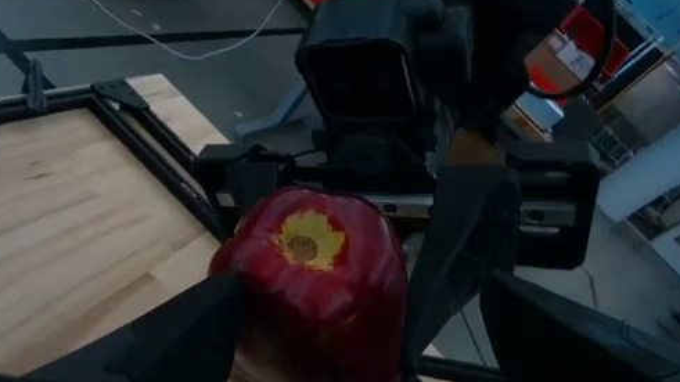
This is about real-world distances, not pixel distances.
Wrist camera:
Any idea how far the spot at x=179, y=139 is from the spot at x=337, y=234? Round it.
=> 25 inches.
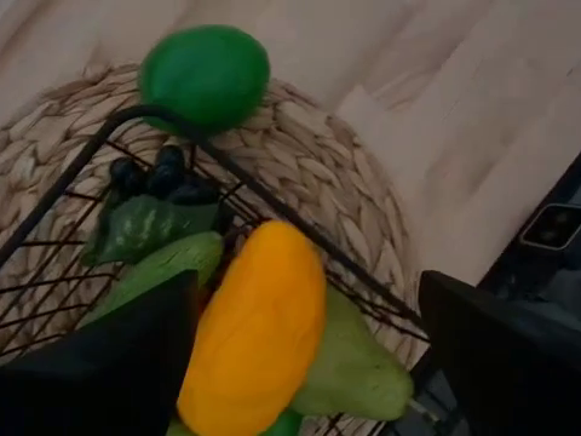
Any idea how far the spot at x=316, y=47 is from the spot at x=481, y=124? Round it.
=> 6 inches.
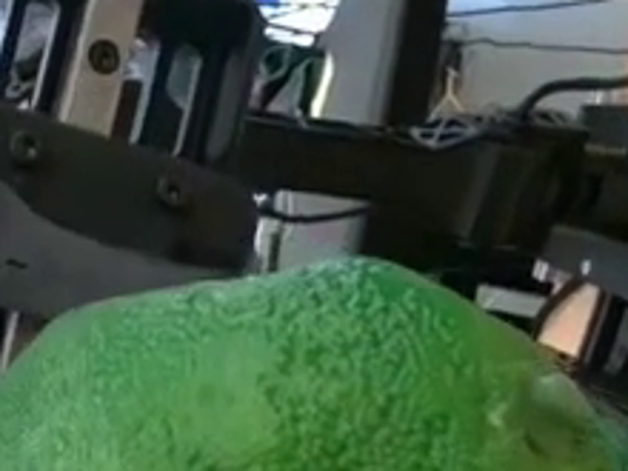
Any idea how far the spot at x=469, y=229 is from the spot at x=449, y=463? Round it.
=> 21 inches.
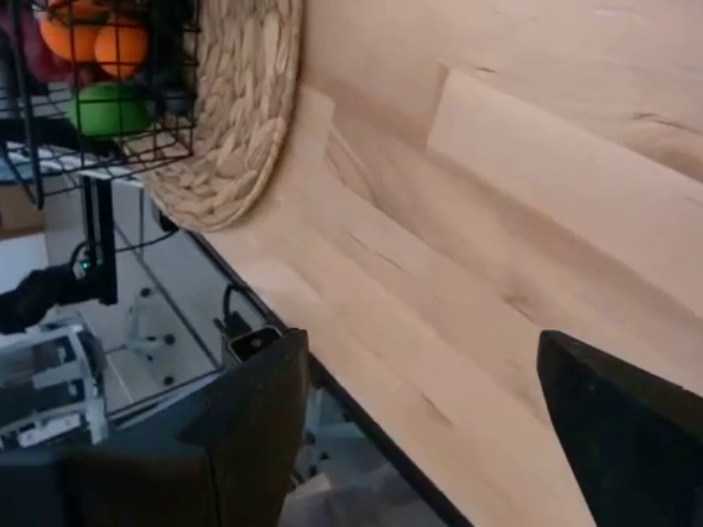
Any idea how far the spot at x=375, y=347 is from the spot at x=694, y=160? Round it.
=> 9 inches.
